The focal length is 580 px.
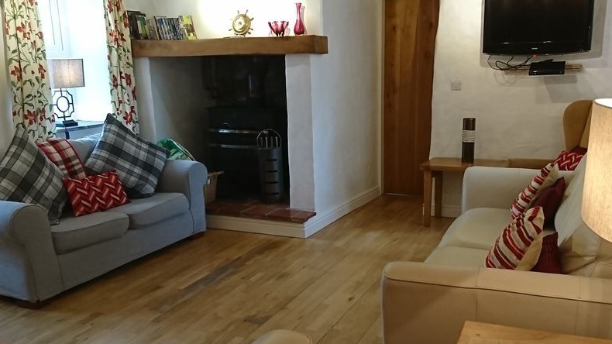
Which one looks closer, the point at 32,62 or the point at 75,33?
the point at 32,62

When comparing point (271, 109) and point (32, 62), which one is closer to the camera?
point (32, 62)

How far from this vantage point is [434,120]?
16.8 ft

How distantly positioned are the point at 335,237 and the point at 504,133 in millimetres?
1686

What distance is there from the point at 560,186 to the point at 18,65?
3.80 meters

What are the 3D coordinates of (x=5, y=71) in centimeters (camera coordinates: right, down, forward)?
(-221, -74, 439)

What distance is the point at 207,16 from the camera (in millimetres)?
5264

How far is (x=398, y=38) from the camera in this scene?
5.79 m

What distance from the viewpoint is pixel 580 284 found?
1.86 metres

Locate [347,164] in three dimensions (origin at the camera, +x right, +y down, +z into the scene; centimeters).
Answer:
(40, -7, 546)

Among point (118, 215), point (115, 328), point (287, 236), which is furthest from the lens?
point (287, 236)

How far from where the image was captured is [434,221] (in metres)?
5.13

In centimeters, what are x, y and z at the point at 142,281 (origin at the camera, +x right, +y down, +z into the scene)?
(-110, 74, 392)

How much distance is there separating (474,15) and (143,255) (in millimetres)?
3271

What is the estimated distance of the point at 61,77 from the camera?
15.7 ft

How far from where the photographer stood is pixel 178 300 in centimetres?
359

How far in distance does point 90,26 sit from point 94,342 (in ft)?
11.0

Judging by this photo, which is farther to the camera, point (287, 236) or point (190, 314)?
point (287, 236)

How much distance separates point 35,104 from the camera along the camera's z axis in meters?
4.47

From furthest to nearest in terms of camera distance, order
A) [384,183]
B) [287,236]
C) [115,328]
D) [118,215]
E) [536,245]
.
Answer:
[384,183], [287,236], [118,215], [115,328], [536,245]

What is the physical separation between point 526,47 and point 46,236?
369cm

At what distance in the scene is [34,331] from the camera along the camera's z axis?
3206 mm

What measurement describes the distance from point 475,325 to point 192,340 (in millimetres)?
1735
